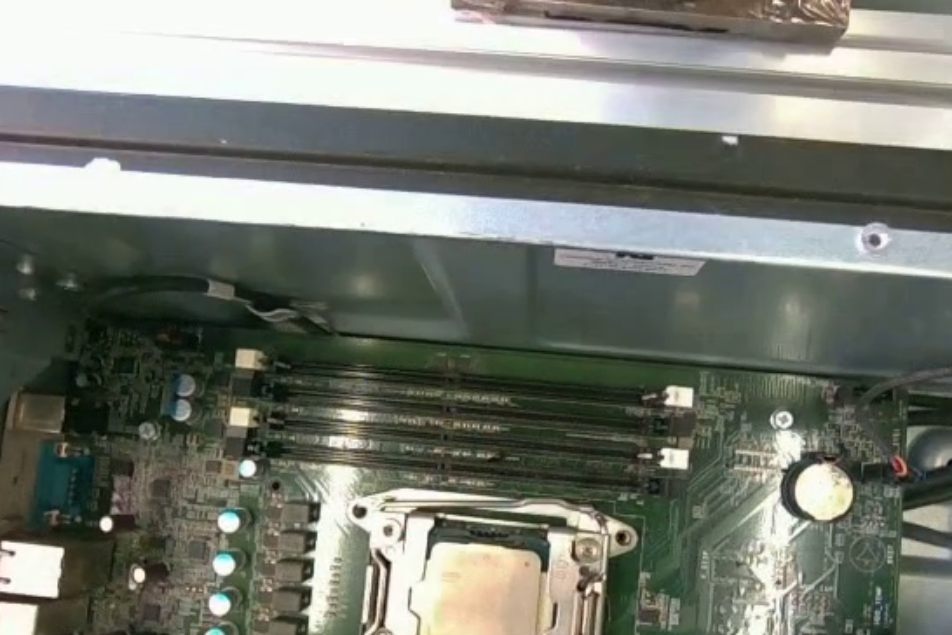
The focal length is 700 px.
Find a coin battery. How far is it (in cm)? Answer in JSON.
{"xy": [818, 487], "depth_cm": 23.6}
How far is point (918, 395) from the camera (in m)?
0.254
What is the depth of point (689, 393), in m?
0.229
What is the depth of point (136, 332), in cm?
25.7
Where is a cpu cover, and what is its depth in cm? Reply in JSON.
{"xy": [396, 569], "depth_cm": 24.0}
